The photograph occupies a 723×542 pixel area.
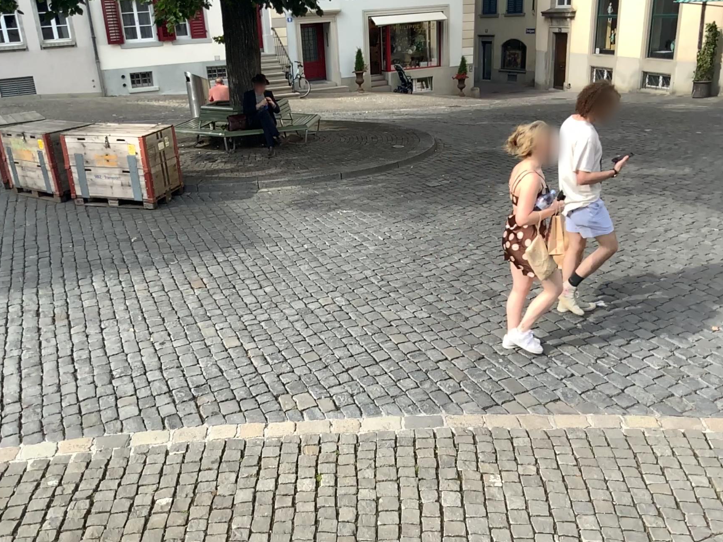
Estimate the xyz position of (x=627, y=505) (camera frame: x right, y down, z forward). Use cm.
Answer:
(136, 120, 347)

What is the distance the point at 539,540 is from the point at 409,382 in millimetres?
1684

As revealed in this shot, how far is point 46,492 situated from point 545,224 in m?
3.47

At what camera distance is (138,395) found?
464 centimetres

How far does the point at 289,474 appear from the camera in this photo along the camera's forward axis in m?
3.81

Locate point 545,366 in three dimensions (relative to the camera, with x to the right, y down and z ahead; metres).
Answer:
(1.34, 0.70, 4.93)

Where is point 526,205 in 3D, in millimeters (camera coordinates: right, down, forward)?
(1080, -427, 4440)

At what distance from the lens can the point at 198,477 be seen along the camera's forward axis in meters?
3.81

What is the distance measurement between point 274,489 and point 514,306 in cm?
225

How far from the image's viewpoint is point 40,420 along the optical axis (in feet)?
14.4

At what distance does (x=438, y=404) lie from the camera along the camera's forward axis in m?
4.49

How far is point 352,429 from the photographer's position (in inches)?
166

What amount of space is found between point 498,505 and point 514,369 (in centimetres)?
155

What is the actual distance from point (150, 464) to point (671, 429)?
3.15 metres

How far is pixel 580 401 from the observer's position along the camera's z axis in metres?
4.51

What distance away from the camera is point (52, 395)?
183 inches

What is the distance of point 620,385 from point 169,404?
3101 mm

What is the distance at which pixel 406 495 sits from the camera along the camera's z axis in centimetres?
357
